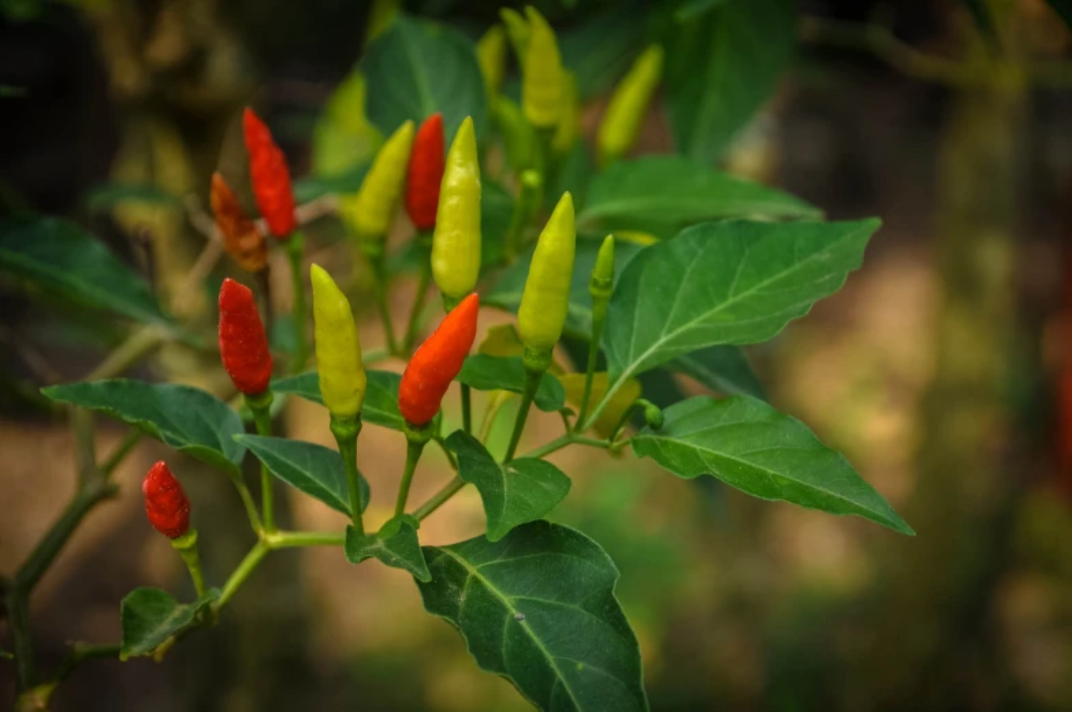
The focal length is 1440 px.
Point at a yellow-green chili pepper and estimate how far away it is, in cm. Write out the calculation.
Position in the image: (458, 219)
Edge pixels: (453, 301), (466, 116)
Apparent size = sqrt((466 - 453)**2 + (301 - 116)**2) = 185 px
Physical size ~ 3.3 cm
Depth = focal length * physical size / apparent size = 1440 * 3.3 / 185 = 25.7 cm
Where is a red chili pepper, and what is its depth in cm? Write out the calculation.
Position in the image: (438, 362)
Edge pixels: (406, 420), (476, 294)
Apparent size = sqrt((476 - 406)**2 + (420 - 294)**2) = 144 px
Physical size ~ 2.4 cm
Depth = focal length * physical size / apparent size = 1440 * 2.4 / 144 = 24.0 cm
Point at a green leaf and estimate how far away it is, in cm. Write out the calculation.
Position in the image: (760, 457)
Edge pixels: (646, 429), (914, 533)
Apparent size = sqrt((914 - 646)**2 + (533 - 429)**2) = 287 px
Physical size ~ 5.0 cm
Depth = focal length * physical size / apparent size = 1440 * 5.0 / 287 = 25.1 cm
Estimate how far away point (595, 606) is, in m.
0.241
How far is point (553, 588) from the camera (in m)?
0.245
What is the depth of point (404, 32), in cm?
35.5
